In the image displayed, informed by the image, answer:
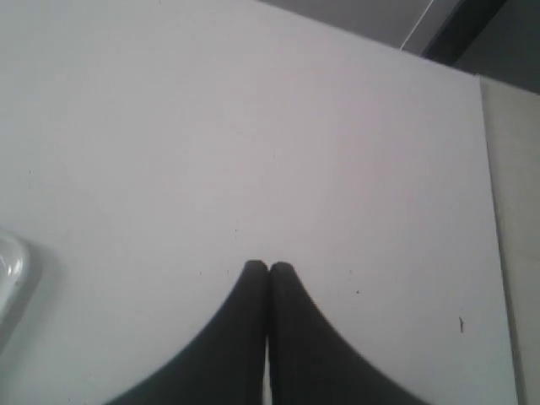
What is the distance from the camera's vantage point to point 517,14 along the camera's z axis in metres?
0.859

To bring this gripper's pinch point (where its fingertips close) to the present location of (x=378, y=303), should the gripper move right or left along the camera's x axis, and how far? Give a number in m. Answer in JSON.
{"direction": "right", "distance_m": 0.104}

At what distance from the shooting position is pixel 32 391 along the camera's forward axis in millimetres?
300

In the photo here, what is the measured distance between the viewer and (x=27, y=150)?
0.392m

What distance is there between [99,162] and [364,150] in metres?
0.289

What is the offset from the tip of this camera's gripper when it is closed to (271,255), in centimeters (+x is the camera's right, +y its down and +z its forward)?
(0.3, 3.5, 27.4)

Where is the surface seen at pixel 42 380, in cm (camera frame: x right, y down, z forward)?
(-16.4, 14.2, 30.5)

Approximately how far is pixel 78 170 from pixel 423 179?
1.223 ft

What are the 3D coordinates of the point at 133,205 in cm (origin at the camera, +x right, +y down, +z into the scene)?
(-12.6, 1.9, 38.8)

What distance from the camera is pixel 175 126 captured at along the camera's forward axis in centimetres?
44.4

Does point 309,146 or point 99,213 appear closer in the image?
point 99,213

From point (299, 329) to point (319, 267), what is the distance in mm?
325

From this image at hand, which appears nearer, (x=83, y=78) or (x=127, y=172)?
(x=127, y=172)

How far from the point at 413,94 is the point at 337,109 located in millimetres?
121

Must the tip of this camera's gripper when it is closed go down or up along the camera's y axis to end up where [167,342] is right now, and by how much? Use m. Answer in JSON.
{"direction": "down", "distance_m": 0.094}

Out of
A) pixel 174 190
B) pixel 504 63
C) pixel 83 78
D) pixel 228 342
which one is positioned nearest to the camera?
pixel 228 342

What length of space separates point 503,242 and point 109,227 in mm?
419

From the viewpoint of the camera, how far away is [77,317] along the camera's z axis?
13.01 inches

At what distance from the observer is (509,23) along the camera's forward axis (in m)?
0.880

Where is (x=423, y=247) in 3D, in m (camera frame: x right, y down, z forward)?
(0.163, 0.066, 0.440)

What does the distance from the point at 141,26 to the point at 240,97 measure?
15.1 cm

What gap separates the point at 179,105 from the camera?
45.8 cm

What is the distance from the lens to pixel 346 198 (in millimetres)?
447

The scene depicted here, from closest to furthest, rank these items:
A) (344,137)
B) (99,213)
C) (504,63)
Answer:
(99,213) → (344,137) → (504,63)

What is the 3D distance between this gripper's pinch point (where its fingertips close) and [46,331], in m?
0.274

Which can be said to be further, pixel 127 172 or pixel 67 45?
pixel 67 45

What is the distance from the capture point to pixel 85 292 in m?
0.341
